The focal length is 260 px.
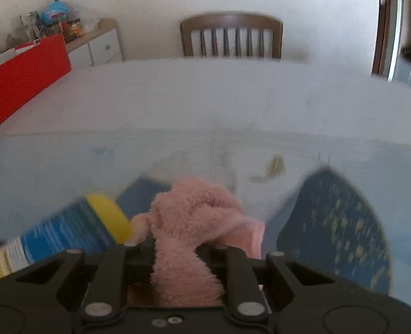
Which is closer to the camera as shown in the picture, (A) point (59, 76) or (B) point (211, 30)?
(A) point (59, 76)

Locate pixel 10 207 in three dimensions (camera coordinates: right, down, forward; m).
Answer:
(-0.207, 0.043, 0.215)

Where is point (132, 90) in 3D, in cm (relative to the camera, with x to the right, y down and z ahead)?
(-12.2, -13.1, 41.4)

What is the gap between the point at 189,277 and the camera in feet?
0.30

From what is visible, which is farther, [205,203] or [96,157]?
[96,157]

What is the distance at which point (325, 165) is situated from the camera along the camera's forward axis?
24.8cm

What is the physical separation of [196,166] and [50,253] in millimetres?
164

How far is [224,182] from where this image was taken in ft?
0.77

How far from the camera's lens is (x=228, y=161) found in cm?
25.8

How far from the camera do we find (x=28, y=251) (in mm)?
112

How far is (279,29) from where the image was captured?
37.45 inches

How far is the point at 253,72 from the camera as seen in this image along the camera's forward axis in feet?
1.46

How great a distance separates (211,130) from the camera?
0.999ft

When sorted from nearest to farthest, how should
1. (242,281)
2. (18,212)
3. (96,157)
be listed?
(242,281)
(18,212)
(96,157)

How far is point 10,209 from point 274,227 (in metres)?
0.26

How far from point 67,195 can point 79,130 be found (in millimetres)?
132

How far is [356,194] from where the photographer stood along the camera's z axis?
215mm

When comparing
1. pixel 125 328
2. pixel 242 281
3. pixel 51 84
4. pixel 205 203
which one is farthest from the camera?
pixel 51 84

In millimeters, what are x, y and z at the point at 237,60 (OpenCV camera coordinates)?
(69, -220, 501)

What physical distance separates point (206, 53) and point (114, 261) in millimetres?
1140

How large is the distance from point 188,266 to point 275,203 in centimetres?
13.6

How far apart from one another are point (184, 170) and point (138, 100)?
0.622 feet

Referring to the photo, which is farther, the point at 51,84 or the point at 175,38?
the point at 175,38
